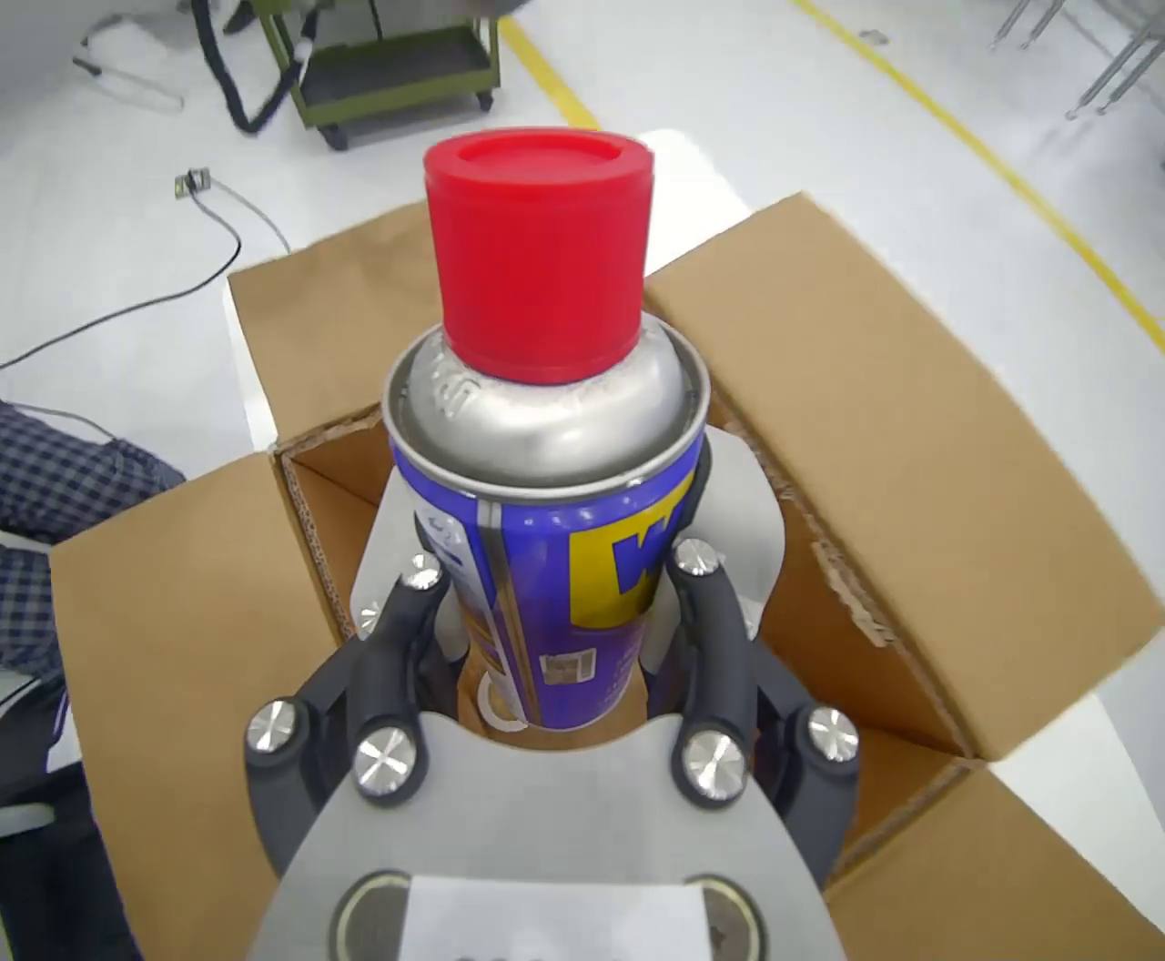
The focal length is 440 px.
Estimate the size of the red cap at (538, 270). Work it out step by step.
Actual span ~ 4.0 cm
Edge pixels: (538, 128), (538, 383)
Span in the image = 383 - 128 = 255 px
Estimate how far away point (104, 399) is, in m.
1.034
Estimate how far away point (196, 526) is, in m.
0.213
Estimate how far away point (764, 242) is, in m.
0.255
